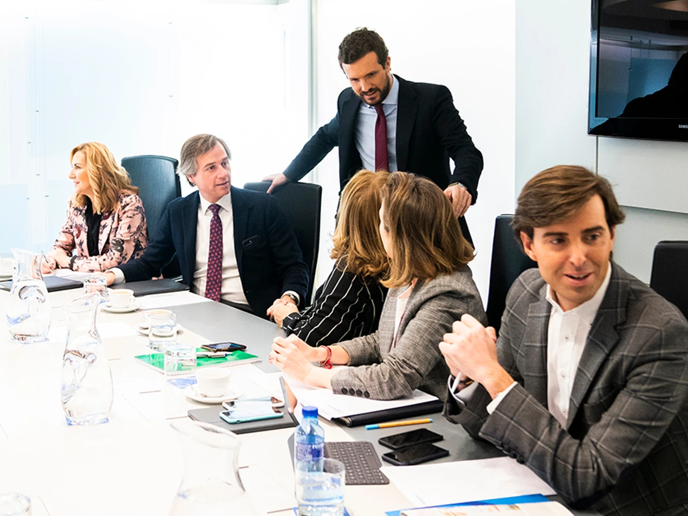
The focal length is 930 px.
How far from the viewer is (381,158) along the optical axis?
4134 millimetres

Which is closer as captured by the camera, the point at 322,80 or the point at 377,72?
the point at 377,72

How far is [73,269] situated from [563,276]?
2.90 m

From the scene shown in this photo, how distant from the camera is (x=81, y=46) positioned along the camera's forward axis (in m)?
6.41

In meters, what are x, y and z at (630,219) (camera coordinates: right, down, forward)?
(1.24, -0.17, 3.96)

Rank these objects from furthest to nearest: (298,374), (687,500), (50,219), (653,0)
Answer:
1. (50,219)
2. (653,0)
3. (298,374)
4. (687,500)

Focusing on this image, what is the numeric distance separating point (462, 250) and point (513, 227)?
46 cm

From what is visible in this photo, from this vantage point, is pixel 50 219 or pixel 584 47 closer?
pixel 584 47

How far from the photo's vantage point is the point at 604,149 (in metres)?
4.03

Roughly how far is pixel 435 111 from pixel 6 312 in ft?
6.35

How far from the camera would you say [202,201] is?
3.92 m

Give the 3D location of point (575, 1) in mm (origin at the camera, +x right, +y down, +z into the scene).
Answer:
(1043, -1156, 4122)

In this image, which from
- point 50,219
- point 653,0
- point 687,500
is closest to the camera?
point 687,500

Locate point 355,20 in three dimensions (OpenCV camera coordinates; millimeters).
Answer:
(78, -1571, 6138)

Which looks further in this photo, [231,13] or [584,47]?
[231,13]

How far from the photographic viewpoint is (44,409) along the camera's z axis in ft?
7.05

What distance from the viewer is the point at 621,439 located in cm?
165

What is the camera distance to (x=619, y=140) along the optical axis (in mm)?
3954

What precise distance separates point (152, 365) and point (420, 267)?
0.78 m

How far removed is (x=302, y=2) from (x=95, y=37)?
1440 millimetres

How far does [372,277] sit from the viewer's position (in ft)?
9.29

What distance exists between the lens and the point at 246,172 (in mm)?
6999

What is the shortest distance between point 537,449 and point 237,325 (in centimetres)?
155
